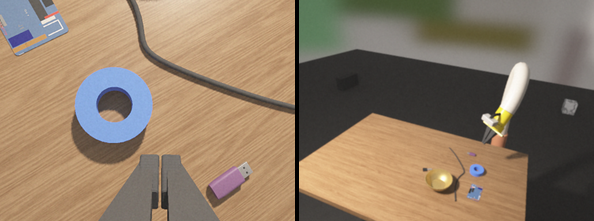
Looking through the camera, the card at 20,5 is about 27.4 centimetres away.
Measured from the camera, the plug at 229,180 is 26.4 centimetres away.
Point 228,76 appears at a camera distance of 28.6 centimetres.
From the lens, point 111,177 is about 26.5 centimetres away.
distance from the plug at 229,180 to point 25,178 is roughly 18.6 centimetres
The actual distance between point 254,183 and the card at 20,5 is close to 28.3 centimetres.
